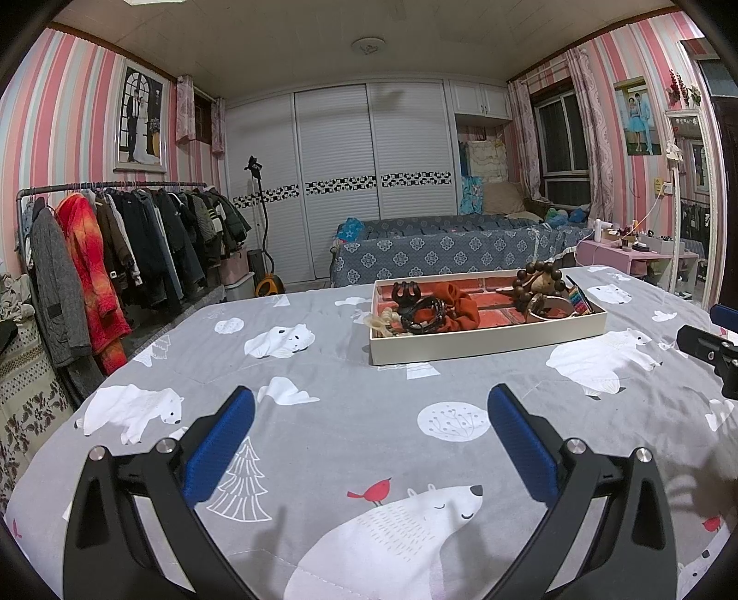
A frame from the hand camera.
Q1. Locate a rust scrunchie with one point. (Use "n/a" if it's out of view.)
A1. (461, 307)

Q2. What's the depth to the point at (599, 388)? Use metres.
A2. about 0.21 m

